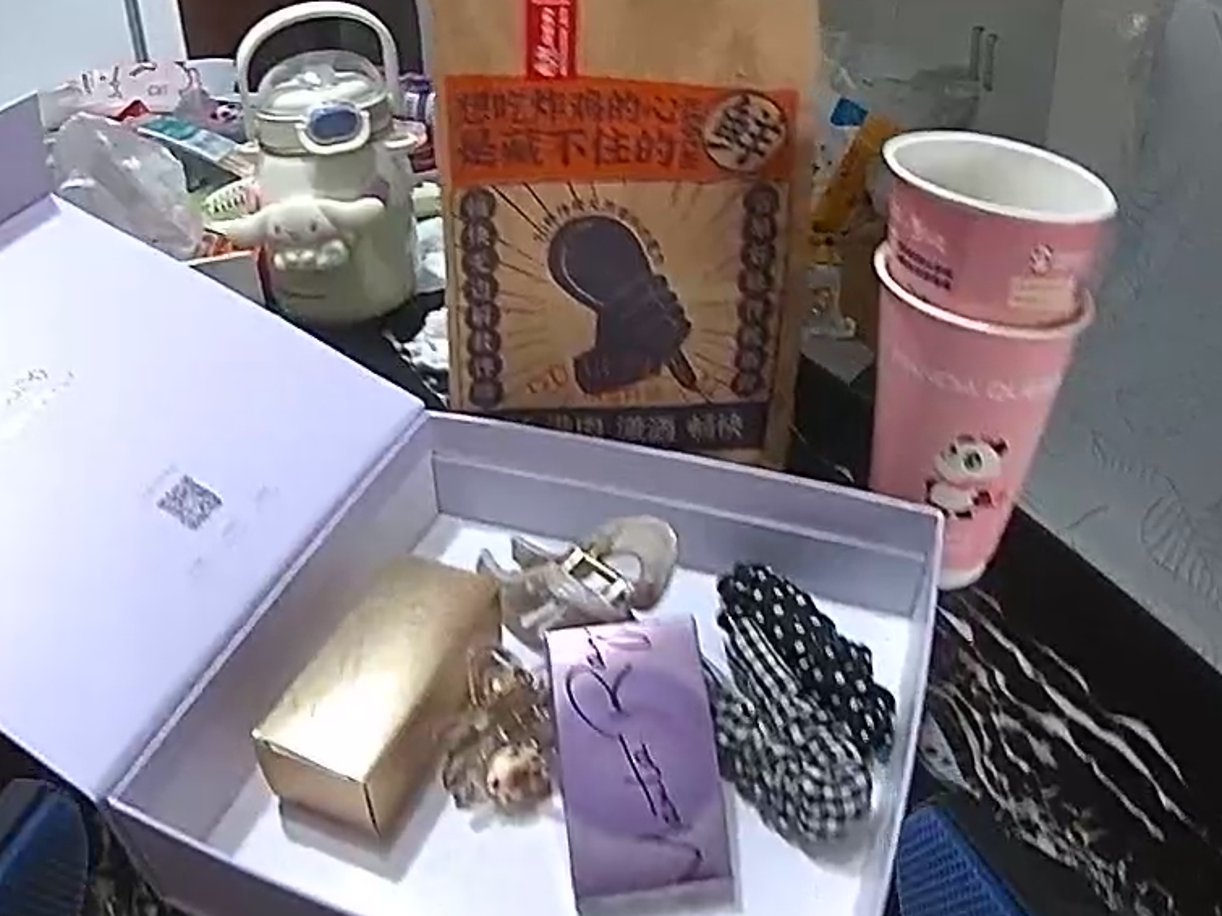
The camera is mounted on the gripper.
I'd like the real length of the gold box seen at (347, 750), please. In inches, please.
4.1
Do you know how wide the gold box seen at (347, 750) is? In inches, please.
2.0
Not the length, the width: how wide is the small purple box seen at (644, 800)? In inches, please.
1.9
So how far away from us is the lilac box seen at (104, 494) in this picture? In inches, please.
13.5
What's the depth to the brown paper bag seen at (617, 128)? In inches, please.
14.0
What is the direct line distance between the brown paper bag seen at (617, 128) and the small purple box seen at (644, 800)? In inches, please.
9.5
